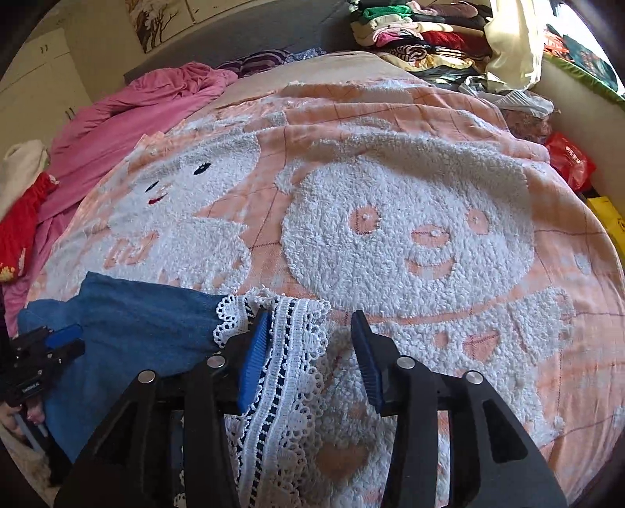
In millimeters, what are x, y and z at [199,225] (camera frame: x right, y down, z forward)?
(-112, -32, 222)

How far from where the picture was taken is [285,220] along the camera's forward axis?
18.2 cm

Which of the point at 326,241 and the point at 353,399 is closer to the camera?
the point at 353,399

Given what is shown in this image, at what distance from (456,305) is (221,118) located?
0.625 meters

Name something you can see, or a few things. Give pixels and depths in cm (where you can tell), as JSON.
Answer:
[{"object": "white lace hem", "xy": [281, 371]}, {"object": "peach blanket", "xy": [410, 129], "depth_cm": 23.7}]

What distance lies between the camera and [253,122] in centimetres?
34.3

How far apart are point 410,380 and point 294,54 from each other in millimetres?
1932

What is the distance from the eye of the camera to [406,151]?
184mm

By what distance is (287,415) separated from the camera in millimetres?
89

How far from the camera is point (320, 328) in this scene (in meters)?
0.112

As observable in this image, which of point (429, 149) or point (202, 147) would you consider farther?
point (202, 147)

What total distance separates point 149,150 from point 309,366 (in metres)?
0.593

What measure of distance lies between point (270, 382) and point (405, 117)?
0.310 m

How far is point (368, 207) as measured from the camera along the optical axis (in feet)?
0.555

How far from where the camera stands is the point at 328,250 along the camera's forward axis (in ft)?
0.508

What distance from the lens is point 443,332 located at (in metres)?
0.111

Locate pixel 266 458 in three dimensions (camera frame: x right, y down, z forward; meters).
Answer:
(-0.019, 0.086, 0.074)

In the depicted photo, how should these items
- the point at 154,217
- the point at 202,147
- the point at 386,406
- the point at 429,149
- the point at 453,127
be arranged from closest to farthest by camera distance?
1. the point at 386,406
2. the point at 429,149
3. the point at 453,127
4. the point at 154,217
5. the point at 202,147
